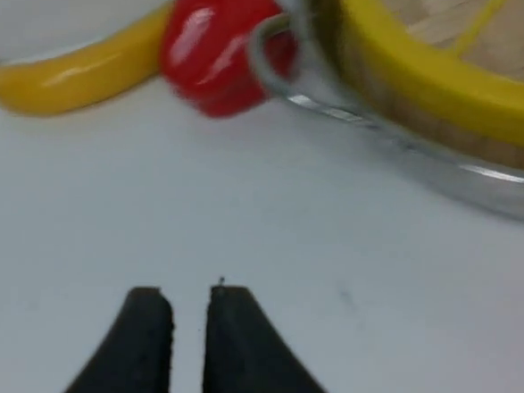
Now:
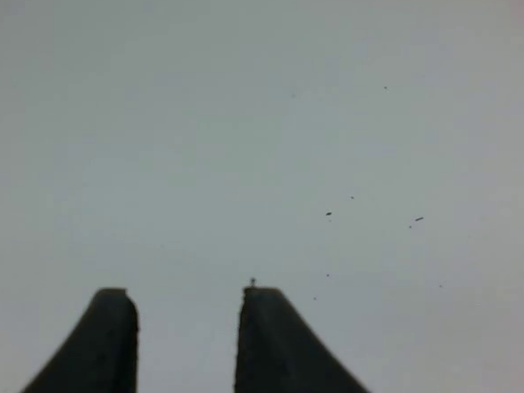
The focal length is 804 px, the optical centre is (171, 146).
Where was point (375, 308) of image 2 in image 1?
out of view
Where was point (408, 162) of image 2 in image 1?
hidden
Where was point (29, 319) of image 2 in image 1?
out of view
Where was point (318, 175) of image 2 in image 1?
out of view
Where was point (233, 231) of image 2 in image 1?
out of view
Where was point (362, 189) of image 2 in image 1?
out of view
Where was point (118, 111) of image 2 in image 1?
out of view
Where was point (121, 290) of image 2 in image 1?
on the gripper
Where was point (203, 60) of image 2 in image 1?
out of view
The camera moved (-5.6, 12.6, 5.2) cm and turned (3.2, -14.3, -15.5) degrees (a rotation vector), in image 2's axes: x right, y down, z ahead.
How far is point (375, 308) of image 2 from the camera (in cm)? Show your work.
Same point in image 1: out of view, so can't triangulate
Estimated depth ≈ 28.2 cm
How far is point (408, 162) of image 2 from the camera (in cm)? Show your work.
Same point in image 1: hidden, so can't triangulate
Estimated depth ≈ 33.5 cm
